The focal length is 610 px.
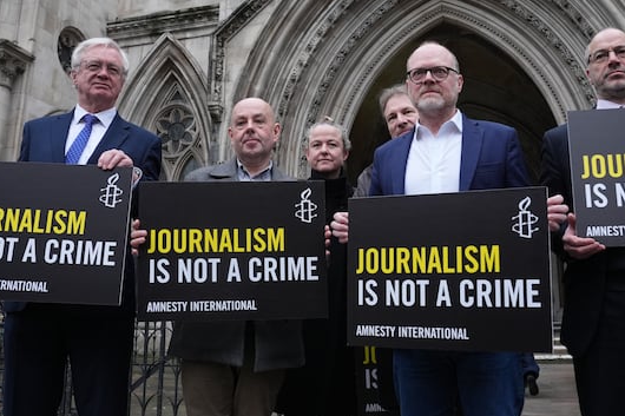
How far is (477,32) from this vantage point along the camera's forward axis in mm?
11836

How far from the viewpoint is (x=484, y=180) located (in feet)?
8.96

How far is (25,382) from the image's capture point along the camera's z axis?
2.98 meters

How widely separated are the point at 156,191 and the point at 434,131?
1397 millimetres

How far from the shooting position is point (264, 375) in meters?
3.13

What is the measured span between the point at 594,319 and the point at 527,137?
1498 cm

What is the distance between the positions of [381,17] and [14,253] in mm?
10354

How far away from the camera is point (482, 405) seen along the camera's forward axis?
8.26 ft

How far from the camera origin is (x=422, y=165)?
291 cm

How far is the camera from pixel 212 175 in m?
3.47

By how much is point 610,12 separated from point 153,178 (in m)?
9.41

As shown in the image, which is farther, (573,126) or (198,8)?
(198,8)

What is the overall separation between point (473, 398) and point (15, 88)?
42.9 ft

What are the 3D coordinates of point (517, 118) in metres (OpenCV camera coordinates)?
(5.54, -2.43, 16.08)

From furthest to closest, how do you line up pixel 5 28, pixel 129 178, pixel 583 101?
pixel 5 28
pixel 583 101
pixel 129 178

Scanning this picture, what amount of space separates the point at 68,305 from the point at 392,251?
5.24 ft

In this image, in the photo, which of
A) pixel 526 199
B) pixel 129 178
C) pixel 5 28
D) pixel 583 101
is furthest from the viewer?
pixel 5 28

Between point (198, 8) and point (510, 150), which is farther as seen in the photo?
point (198, 8)

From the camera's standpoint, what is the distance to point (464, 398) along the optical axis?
102 inches

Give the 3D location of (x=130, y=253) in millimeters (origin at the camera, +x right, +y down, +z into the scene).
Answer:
(-930, 232, 3186)

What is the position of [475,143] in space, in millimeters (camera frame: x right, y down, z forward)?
(765, -303, 2794)

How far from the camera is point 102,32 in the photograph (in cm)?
1515
